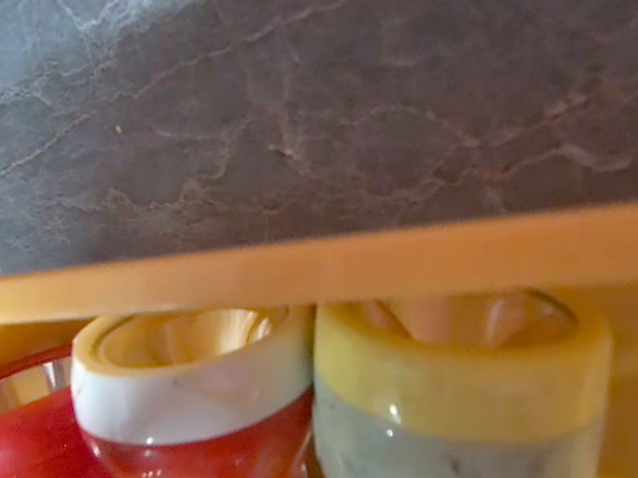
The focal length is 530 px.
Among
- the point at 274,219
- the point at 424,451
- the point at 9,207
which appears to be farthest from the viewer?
the point at 9,207

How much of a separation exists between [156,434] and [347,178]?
2.51 inches

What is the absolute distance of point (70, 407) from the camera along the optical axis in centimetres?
10.3

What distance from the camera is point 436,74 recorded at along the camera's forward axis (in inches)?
4.37

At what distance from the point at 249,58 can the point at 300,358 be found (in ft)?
0.224

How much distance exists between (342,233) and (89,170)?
71mm

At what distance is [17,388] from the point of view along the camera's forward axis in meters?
0.116

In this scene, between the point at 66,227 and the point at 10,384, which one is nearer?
the point at 10,384

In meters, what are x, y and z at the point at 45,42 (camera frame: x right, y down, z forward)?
(-0.073, -0.048, 0.139)

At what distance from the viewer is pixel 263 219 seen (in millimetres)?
128

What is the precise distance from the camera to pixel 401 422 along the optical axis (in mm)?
71

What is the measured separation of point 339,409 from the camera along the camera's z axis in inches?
3.02

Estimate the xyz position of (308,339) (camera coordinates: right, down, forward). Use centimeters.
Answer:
(-0.2, 1.5, 8.7)

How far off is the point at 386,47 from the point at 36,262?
11.3 centimetres

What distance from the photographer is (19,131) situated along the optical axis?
0.147 metres

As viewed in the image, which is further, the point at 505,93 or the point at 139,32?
the point at 139,32

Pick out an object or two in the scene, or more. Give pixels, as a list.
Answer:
- tray [362,264]

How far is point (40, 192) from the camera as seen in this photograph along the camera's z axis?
5.81 inches
